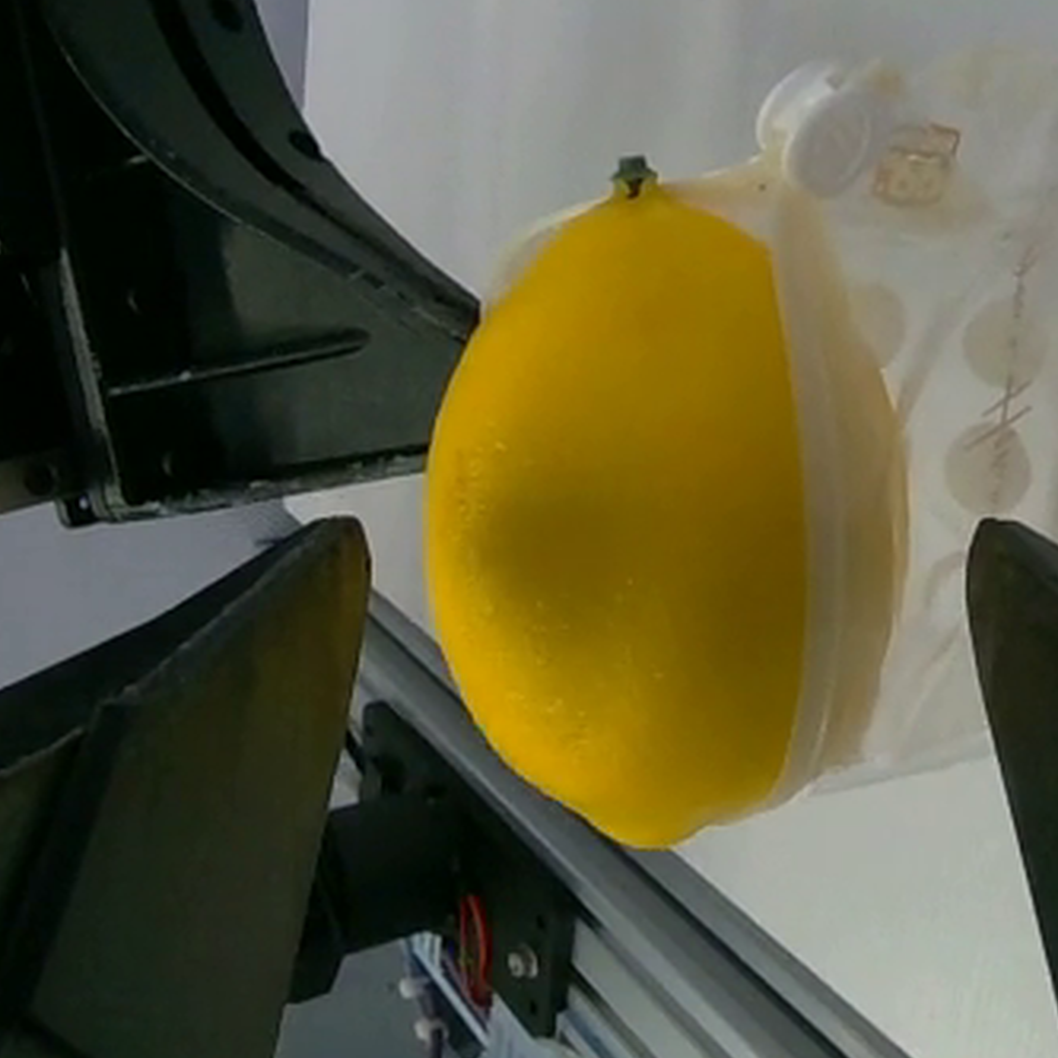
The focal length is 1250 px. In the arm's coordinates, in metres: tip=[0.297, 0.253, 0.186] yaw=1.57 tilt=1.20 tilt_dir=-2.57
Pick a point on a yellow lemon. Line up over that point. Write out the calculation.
Yellow lemon: at (617, 471)
Where the gripper would land: (661, 544)
Gap right in the picture ≈ -0.001 m
Gap up in the picture ≈ 0.009 m
Picture right, in the arm's axes = (cos(yaw), sin(yaw)) = (cos(1.57), sin(1.57)) = (0.001, 1.000)
Picture up, in the arm's axes = (-sin(yaw), cos(yaw)) = (-1.000, 0.001)
Move = gap right × picture right + gap up × picture up = -0.001 × (0.001, 1.000) + 0.009 × (-1.000, 0.001) = (-0.009, -0.001) m
New position = tip + move = (0.297, 0.253) + (-0.009, -0.001) = (0.288, 0.252) m
Distance to move = √((-0.009)² + (-0.001)²) = 0.009 m
Lined up before moving (within 0.02 m)? 0.009 < 0.02, so yes
